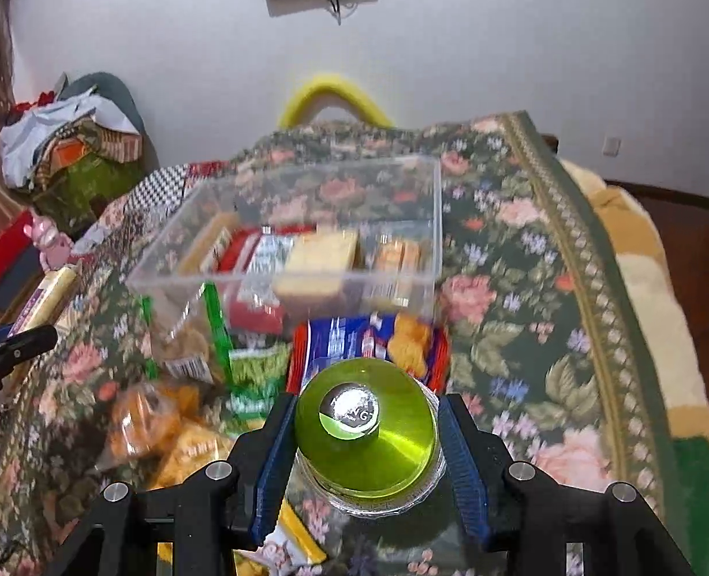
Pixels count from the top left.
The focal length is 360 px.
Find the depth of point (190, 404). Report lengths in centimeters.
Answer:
22.2 cm
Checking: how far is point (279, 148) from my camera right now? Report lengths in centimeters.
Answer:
55.5 cm
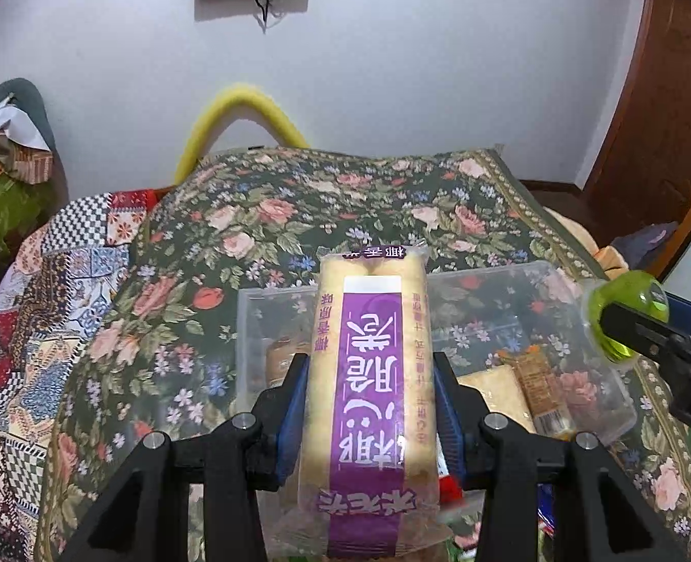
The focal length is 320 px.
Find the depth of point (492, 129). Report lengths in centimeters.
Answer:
135.2 cm
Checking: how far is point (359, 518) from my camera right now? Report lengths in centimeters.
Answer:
7.0 cm
